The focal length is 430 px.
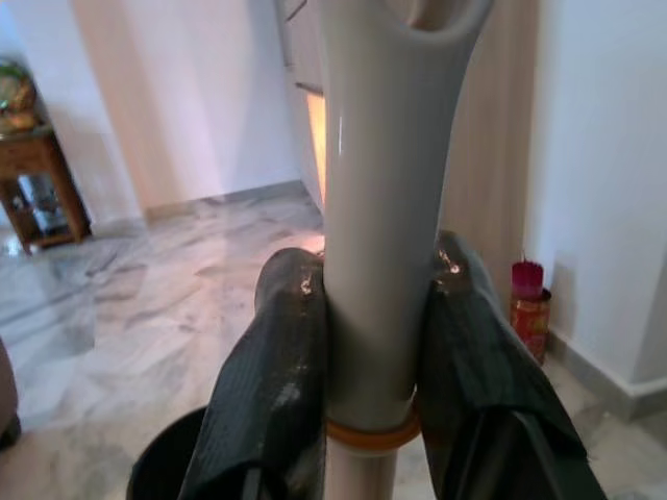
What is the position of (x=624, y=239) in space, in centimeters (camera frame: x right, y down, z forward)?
(62.1, -2.0, 89.9)

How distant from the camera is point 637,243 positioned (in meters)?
0.88

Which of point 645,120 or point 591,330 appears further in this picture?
point 591,330

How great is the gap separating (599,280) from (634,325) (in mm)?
117

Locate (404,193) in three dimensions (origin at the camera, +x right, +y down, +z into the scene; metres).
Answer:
(0.011, -0.009, 0.066)

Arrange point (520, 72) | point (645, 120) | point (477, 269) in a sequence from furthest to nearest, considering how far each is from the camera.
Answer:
point (520, 72) > point (645, 120) > point (477, 269)

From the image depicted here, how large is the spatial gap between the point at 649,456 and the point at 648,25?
0.88m

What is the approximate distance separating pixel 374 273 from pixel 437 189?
0.056ft

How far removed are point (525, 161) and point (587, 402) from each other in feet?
2.04

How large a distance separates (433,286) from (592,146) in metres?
1.04

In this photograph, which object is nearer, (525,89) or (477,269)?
(477,269)

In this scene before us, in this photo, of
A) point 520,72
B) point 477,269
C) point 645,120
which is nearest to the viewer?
point 477,269

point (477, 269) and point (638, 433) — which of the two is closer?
point (477, 269)

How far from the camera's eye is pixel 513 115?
3.396 feet

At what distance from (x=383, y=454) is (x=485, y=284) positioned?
4.3 cm

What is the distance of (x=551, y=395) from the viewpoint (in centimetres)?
6.4

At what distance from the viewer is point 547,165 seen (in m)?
1.07

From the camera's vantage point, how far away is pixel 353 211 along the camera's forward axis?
6.8cm

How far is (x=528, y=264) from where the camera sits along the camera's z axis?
109.5cm

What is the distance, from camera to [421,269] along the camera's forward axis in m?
0.07

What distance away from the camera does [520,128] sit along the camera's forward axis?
105.4cm

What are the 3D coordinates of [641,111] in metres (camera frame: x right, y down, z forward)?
(0.603, -0.268, 0.826)

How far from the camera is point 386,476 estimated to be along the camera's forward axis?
0.336ft
